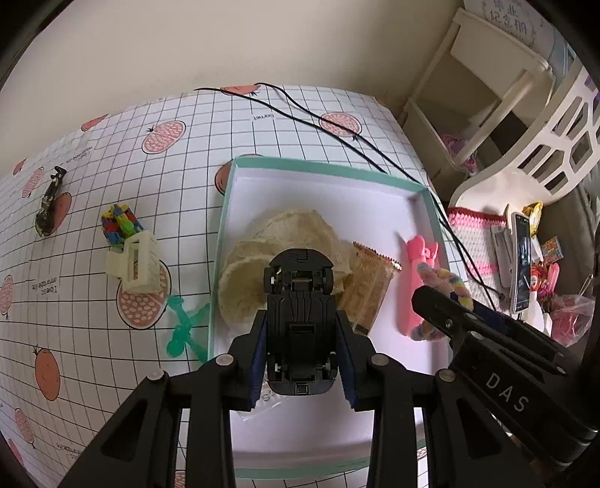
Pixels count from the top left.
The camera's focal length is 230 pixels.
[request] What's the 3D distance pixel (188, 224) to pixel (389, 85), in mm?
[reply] approximately 480 millimeters
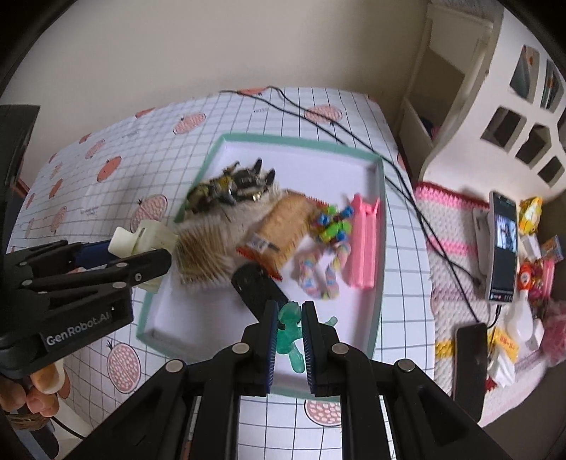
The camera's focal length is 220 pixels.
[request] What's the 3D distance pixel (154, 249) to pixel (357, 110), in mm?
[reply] approximately 417 millimeters
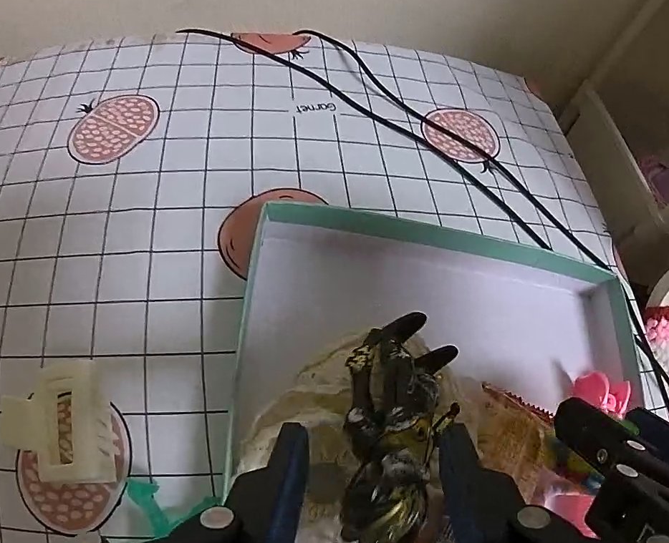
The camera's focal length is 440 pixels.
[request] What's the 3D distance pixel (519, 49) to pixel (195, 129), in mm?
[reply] approximately 355 millimeters
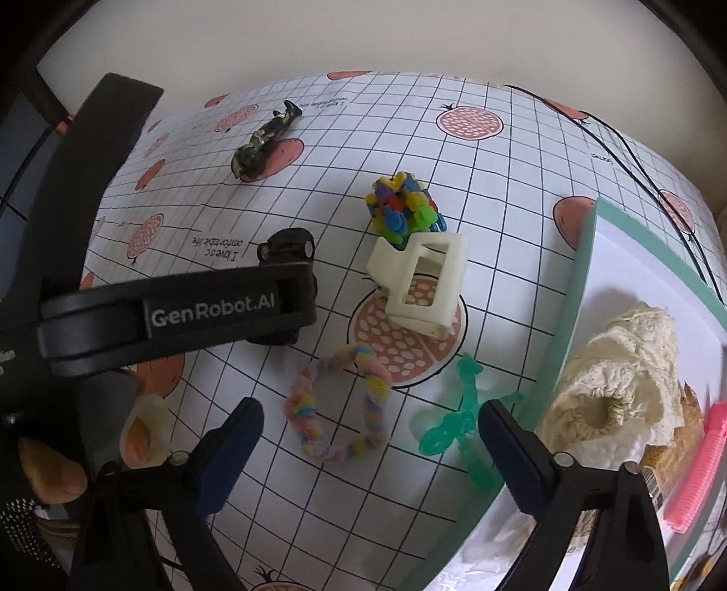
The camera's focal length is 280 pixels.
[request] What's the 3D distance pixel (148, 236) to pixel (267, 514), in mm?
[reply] approximately 315 millimeters
